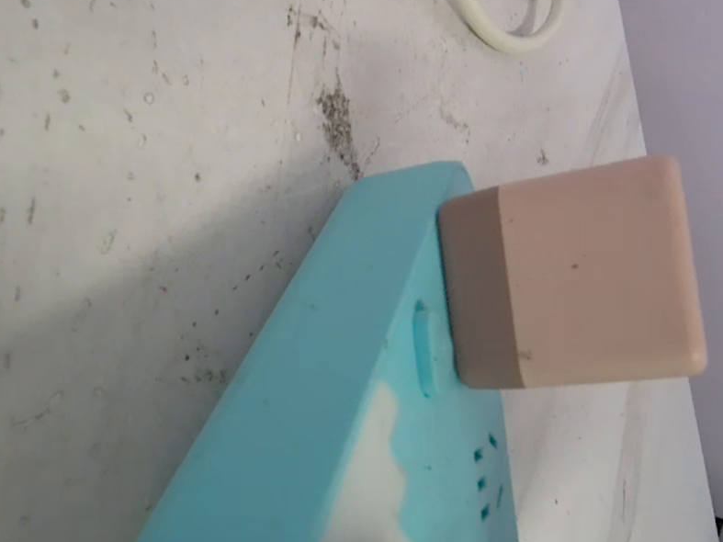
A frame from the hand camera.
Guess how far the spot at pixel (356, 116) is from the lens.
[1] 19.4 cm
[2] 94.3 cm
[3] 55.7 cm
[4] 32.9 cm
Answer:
1
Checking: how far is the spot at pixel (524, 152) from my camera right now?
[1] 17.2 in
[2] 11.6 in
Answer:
2
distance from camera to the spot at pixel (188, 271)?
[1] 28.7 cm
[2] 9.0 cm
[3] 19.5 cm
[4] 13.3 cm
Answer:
4
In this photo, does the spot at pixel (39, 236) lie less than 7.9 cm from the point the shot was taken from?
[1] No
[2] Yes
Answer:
1
